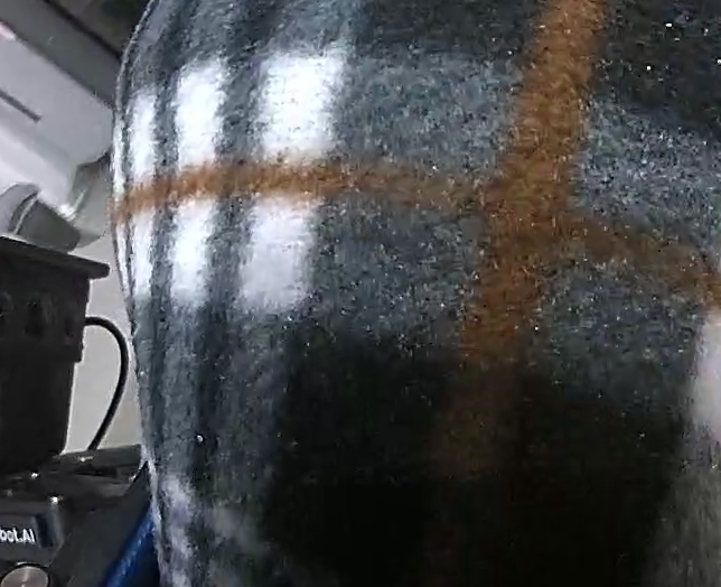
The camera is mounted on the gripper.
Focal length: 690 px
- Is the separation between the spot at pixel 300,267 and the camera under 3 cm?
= No.
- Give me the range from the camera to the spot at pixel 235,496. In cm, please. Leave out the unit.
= 6.7
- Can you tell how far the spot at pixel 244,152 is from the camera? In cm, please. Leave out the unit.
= 6.7
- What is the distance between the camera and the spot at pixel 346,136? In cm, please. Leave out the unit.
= 6.3
